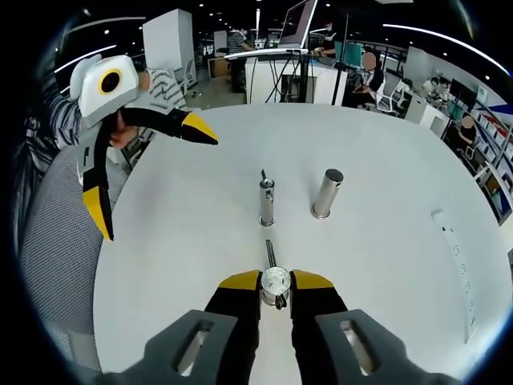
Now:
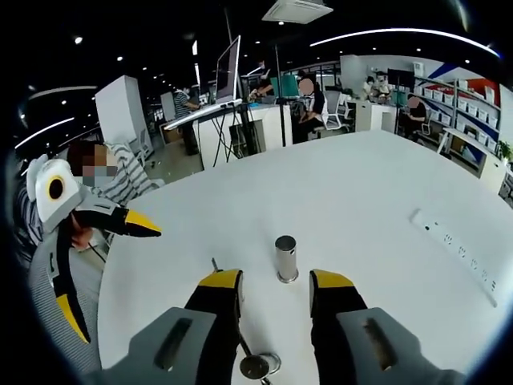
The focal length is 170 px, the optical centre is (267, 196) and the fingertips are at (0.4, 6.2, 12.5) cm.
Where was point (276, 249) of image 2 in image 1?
[324, 179]
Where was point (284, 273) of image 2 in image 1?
[318, 208]
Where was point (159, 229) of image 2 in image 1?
[217, 138]
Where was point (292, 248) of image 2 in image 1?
[339, 181]
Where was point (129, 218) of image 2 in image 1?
[187, 120]
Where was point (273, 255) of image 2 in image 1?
[311, 190]
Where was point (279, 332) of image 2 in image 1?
[300, 261]
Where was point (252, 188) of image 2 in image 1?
[303, 131]
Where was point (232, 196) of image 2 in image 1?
[283, 131]
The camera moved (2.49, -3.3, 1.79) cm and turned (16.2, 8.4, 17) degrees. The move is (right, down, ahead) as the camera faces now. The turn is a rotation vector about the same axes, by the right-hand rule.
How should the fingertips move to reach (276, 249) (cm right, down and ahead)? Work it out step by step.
In image 1: (324, 179)
Lens distortion: too large to triangulate
Depth by eye ≈ 15.3 cm
Right of the camera ≈ 0.9 cm
Down from the camera ≈ 4.9 cm
Offset = (right, down, depth) - fingertips = (0.9, 4.9, 15.3) - (0.4, 6.2, 12.5) = (0.5, -1.3, 2.8) cm
Between the fingers? no
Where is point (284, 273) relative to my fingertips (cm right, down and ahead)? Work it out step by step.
In image 1: (318, 208)
Lens distortion: too large to triangulate
Depth by eye ≈ 17.1 cm
Right of the camera ≈ 1.8 cm
Down from the camera ≈ 8.4 cm
Offset = (right, down, depth) - fingertips = (1.8, 8.4, 17.1) - (0.4, 6.2, 12.5) = (1.4, 2.2, 4.6) cm
Between the fingers? no
